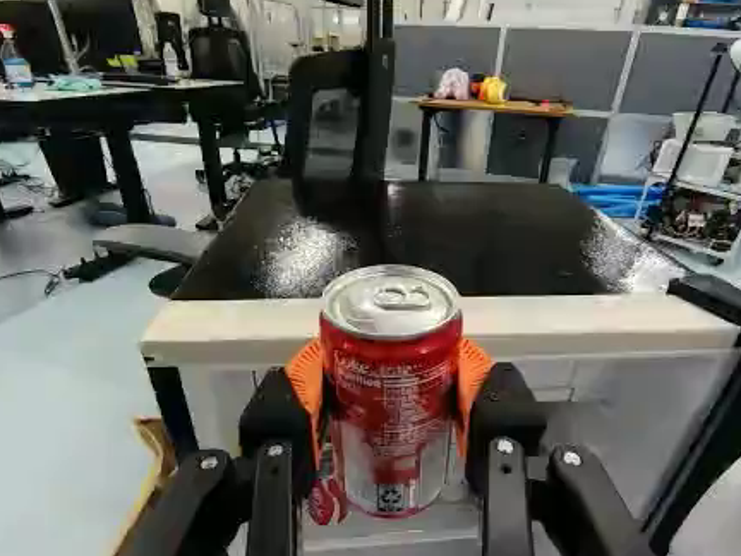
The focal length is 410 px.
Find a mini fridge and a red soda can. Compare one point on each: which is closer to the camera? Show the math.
Mini fridge: pixel (486, 239), depth ≈ 44.3 cm
Red soda can: pixel (395, 405), depth ≈ 15.5 cm
Depths: 15.5 < 44.3
Answer: red soda can
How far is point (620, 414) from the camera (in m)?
0.442
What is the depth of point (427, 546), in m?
0.593
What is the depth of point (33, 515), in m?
0.940
